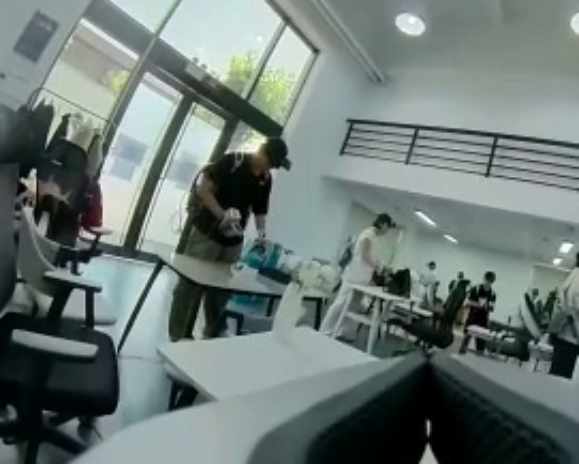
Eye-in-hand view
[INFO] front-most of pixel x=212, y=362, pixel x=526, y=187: pixel x=212, y=362
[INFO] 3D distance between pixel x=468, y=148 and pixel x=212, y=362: 5.28m
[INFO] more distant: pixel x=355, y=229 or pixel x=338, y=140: pixel x=355, y=229
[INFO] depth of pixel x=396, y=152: 5.73m
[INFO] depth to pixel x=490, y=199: 4.21m
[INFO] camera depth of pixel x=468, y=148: 4.72m
